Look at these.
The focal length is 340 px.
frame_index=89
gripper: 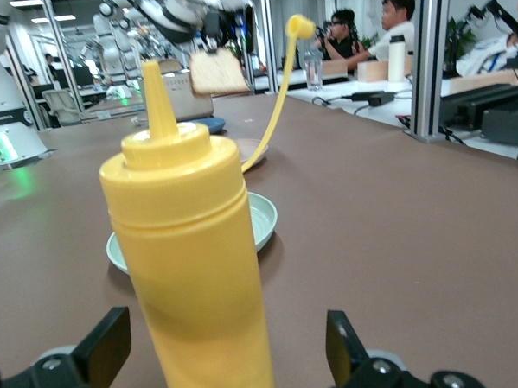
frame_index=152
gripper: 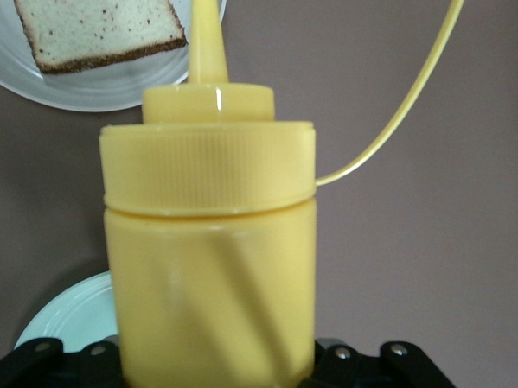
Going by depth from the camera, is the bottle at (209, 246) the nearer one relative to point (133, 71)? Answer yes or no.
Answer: yes
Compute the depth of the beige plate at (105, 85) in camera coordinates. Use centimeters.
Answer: 25.0 cm, roughly.
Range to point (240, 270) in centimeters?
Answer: I'd say 7.1 cm.
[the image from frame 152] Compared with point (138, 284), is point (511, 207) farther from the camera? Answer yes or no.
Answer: yes
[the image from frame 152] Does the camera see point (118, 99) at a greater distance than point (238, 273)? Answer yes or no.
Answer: yes
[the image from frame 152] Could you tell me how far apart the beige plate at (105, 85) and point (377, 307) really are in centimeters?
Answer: The distance is about 32.4 cm.
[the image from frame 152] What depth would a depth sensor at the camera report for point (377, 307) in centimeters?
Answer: About 34.6 cm.
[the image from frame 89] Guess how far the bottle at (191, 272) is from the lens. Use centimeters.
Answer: Approximately 12.9 cm.
